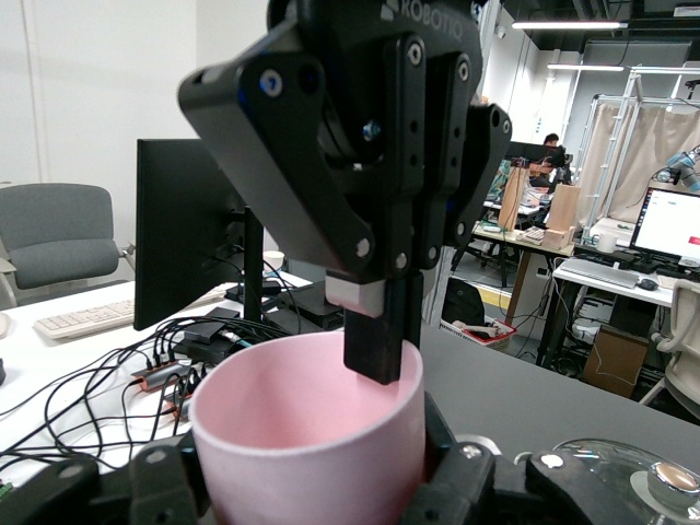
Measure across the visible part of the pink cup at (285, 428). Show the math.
Real size: about 6.2 cm
Opposite edges: (194, 428), (423, 428)
Size in pixels = 423 - 194 = 229 px
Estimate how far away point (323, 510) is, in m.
0.104
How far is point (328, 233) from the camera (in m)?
0.109
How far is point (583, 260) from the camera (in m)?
2.217
